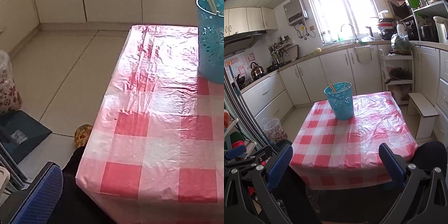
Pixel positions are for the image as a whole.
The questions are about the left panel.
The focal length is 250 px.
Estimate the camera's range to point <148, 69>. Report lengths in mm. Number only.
540
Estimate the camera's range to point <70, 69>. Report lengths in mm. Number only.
1347
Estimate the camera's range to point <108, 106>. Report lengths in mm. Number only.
470
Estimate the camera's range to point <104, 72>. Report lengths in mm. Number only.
1287
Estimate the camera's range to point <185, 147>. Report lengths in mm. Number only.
385
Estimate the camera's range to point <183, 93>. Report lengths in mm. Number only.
474
